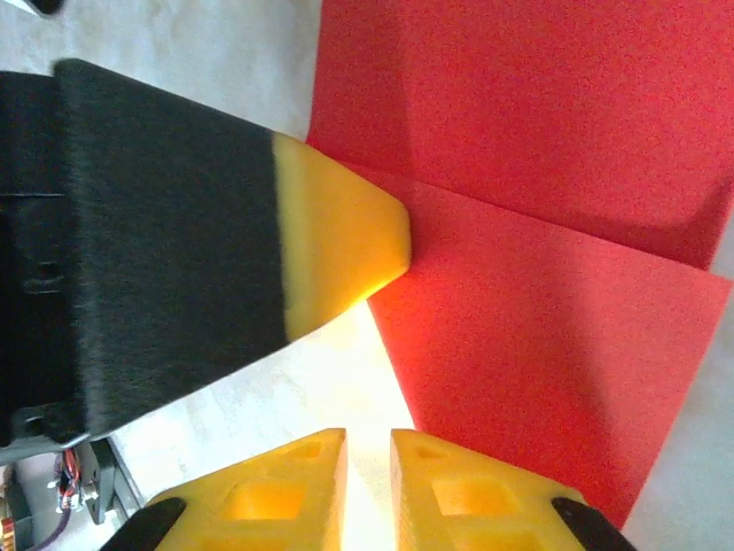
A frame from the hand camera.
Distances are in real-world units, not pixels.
Now find how far the point at (403, 393) is from the point at (447, 229). Around 43 millimeters.
Give me the range from the camera to the point at (340, 260). Around 83 millimeters.
Please determine how far apart the point at (340, 260) and the point at (419, 271) are. Around 29 millimeters.
